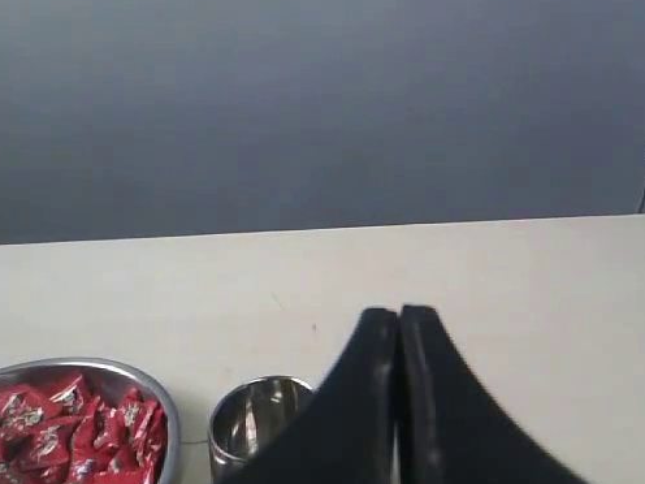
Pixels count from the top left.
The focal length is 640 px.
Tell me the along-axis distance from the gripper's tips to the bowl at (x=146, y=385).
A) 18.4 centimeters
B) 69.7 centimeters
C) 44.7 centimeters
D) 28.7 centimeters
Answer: D
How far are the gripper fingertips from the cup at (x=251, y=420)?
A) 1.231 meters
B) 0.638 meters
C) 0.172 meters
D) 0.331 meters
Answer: D
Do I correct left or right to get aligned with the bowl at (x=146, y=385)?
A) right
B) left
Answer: B
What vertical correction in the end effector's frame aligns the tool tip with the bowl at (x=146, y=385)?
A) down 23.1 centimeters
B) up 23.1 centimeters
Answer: A
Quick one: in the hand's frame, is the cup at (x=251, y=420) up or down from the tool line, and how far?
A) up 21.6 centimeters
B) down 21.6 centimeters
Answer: B
